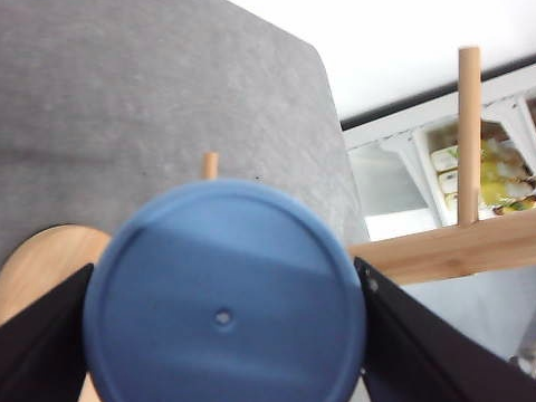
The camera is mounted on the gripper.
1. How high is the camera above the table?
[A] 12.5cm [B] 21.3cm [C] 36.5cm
C
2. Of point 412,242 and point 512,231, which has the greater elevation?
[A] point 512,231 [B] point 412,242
A
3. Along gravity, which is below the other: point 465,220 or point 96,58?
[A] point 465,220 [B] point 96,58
B
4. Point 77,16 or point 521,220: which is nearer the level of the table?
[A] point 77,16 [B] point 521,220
A
